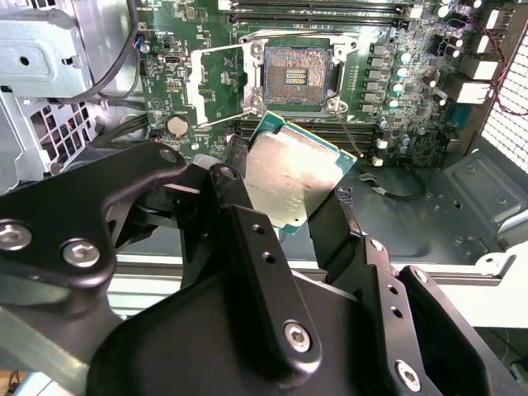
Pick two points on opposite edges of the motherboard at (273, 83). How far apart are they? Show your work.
Actual size ≈ 30.3 cm
Edges: (143, 83), (491, 83)
Size in the image = 491 − 143 = 348 px
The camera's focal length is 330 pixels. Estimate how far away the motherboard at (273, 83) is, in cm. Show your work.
Depth = focal length × actual size ÷ size in the image = 330 × 30.3 ÷ 348 = 28.7 cm
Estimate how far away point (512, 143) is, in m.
0.247
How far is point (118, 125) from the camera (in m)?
0.348
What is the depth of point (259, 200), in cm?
15.3
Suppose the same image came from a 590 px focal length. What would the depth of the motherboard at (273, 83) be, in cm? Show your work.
Depth = focal length × actual size ÷ size in the image = 590 × 30.3 ÷ 348 = 51.4 cm
